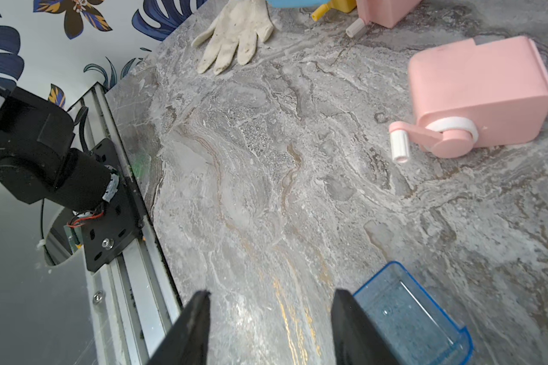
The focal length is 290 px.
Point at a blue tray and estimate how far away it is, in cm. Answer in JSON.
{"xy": [433, 348], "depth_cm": 17.8}
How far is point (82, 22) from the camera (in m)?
0.535
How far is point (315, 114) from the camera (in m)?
0.314
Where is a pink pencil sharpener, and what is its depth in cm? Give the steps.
Position in the image: (481, 90)
Edges: (456, 42), (478, 147)
Size in pixels = sqrt((478 - 456)**2 + (147 - 42)**2) = 107 px
True size ~ 7.7 cm
Depth = focal length * true size / size in pixels = 290 * 7.7 / 107 = 20.9 cm
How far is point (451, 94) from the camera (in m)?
0.202
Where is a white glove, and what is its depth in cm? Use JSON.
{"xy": [241, 22], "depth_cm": 47.1}
